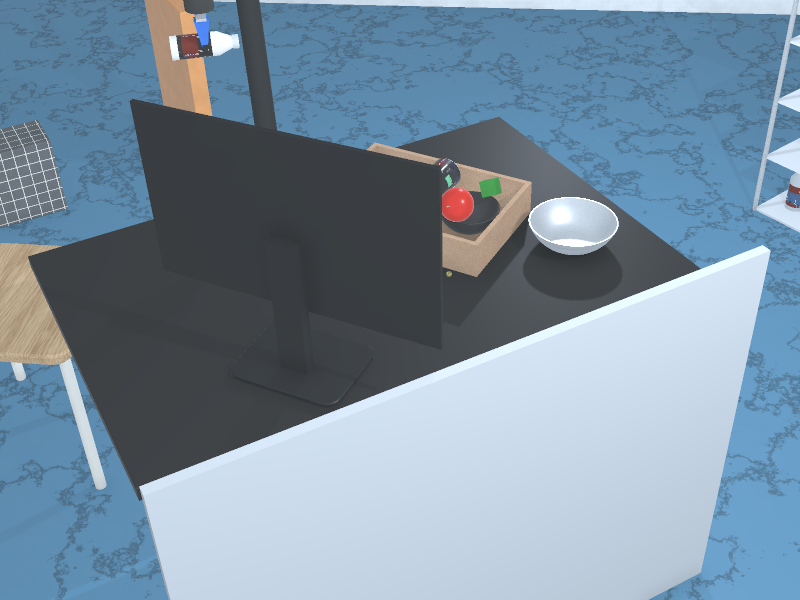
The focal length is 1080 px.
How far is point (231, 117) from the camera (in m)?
4.34
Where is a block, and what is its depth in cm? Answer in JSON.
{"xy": [490, 187], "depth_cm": 223.1}
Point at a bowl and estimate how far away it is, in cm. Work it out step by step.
Position in the image: (573, 225)
Endpoints: (530, 226), (617, 226)
Apparent size = 617 − 530 = 87 px
Physical size ≈ 17.5 cm
Distance from the camera = focal length × physical size / apparent size = 1080 × 17.5 / 87 = 217.2 cm
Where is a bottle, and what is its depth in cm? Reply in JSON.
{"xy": [195, 48], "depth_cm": 229.5}
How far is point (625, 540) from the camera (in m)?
2.25
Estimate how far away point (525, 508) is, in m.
2.01
